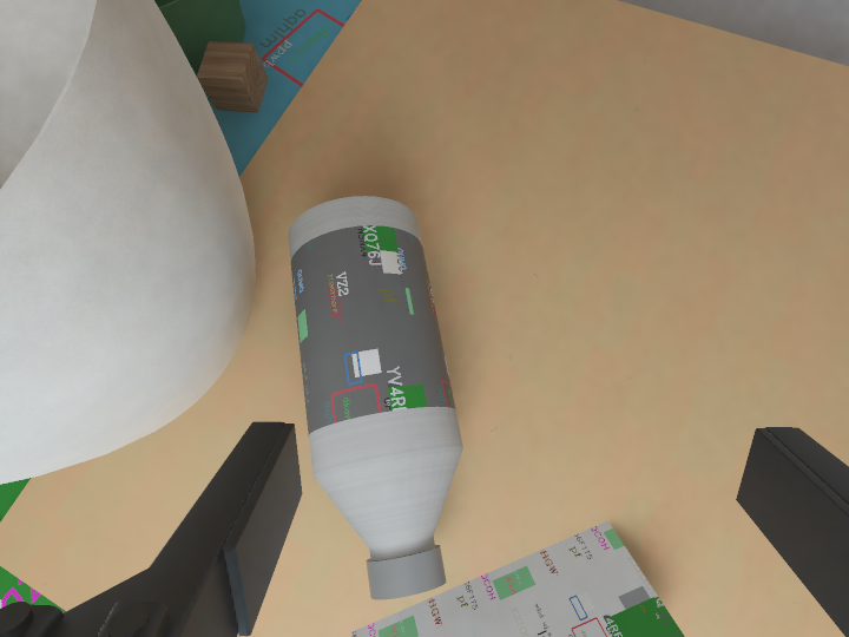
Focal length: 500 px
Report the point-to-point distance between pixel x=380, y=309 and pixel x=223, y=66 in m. 0.202
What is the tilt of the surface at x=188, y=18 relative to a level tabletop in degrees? 86
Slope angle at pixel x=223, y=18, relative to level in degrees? 84
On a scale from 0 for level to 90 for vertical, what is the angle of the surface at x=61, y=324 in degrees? 88
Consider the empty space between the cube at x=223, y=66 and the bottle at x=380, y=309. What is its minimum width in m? 0.121
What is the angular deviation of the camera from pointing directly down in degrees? 19
